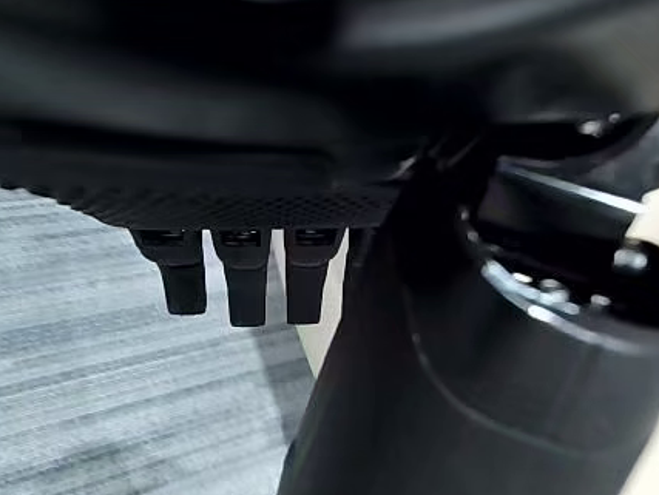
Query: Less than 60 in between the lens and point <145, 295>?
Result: yes
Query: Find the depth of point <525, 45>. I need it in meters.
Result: approximately 0.05 m
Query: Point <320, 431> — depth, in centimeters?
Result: approximately 8 cm
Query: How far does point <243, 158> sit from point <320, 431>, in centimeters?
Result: approximately 5 cm
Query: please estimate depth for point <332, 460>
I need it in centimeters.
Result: approximately 8 cm
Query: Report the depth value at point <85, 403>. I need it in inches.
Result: approximately 21 in
